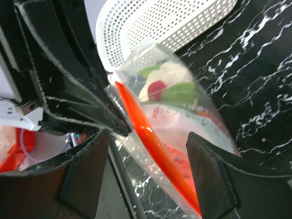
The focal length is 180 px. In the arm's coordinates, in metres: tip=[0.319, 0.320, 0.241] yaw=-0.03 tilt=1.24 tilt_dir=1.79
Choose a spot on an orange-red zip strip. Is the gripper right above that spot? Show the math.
Orange-red zip strip: at (148, 139)
Spot straight below the gripper: (146, 134)
Gap right in the picture ≈ 0.004 m
Gap up in the picture ≈ -0.004 m
Picture right, in the arm's axes = (cos(yaw), sin(yaw)) = (cos(-0.03), sin(-0.03)) = (1.000, -0.030)
Picture up, in the arm's axes = (-sin(yaw), cos(yaw)) = (0.030, 1.000)
Move = gap right * picture right + gap up * picture up = 0.004 * (1.000, -0.030) + (-0.004) * (0.030, 1.000) = (0.004, -0.004) m
Target = tip + move = (0.319, 0.320) + (0.004, -0.004) = (0.323, 0.316) m
Length of the move = sqrt(0.004^2 + (-0.004)^2) = 0.006 m
Lined up (within 0.02 m)? 0.006 < 0.02, so yes
